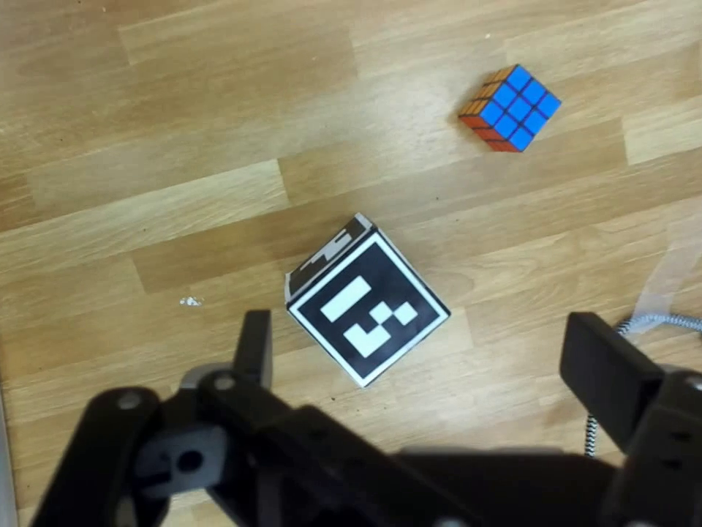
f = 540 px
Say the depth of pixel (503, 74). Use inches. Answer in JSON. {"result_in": 10.5}
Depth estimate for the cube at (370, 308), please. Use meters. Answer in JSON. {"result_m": 0.237}
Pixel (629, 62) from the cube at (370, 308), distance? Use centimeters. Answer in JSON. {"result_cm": 19.6}
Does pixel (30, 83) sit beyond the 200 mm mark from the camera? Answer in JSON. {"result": true}
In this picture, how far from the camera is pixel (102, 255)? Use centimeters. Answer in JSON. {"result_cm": 28.7}
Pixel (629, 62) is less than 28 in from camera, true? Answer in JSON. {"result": true}
